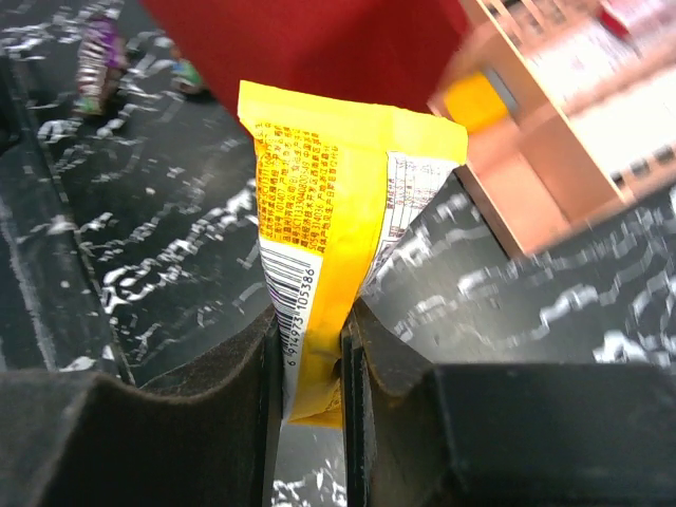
range to the yellow packet seen at 327,201 - 106 mm
range to pixel 186,117 - 453 mm
range to pixel 513,209 - 373 mm
range to pixel 187,111 - 454 mm
range to pixel 512,245 - 351 mm
range to pixel 58,225 - 463 mm
